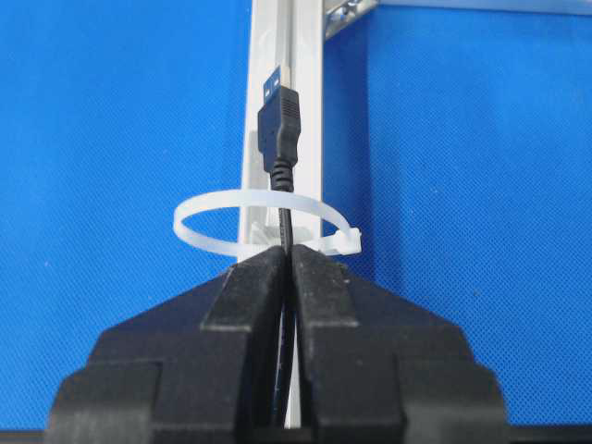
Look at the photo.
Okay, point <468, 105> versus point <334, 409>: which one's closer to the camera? Point <334, 409>.
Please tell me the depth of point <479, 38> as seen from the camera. 285 mm.
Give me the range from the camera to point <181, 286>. 230 mm.
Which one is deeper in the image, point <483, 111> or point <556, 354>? Point <483, 111>.
